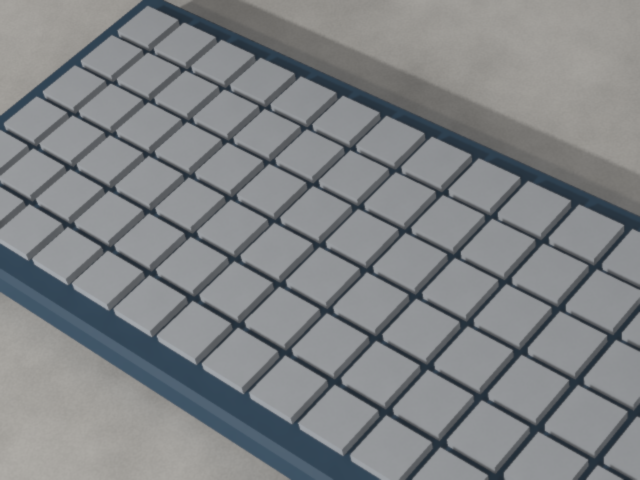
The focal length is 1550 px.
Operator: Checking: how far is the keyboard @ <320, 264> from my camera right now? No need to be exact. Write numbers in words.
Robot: forty-seven centimetres
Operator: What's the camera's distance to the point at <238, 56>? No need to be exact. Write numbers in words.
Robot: fifty-five centimetres
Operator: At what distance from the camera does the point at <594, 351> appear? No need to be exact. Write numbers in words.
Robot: forty-four centimetres
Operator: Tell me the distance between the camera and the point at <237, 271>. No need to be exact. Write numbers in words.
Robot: forty-eight centimetres
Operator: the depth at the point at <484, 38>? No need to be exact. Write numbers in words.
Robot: fifty-six centimetres
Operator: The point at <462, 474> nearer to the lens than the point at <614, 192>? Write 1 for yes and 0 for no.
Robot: 1
